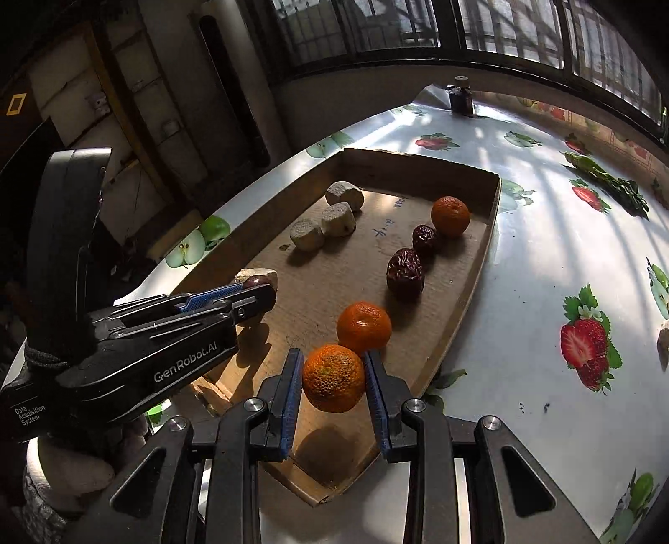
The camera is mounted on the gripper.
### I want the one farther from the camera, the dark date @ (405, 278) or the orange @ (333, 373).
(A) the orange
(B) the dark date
B

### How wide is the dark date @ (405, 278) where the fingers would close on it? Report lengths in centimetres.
2.5 centimetres

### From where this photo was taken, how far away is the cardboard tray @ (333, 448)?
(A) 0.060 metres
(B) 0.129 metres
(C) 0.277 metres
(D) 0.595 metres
B

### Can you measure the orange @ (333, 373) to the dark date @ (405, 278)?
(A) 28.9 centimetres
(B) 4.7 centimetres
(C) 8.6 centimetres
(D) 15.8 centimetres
C

